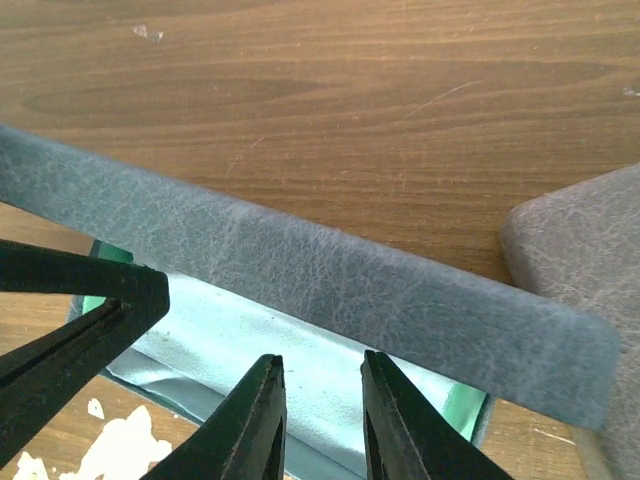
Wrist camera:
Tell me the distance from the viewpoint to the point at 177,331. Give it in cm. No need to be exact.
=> About 16 centimeters.
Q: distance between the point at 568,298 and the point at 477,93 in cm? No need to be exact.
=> About 8 centimeters.
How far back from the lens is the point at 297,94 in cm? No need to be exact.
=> About 16 centimeters.
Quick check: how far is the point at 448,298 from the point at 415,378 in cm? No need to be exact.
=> About 8 centimeters.
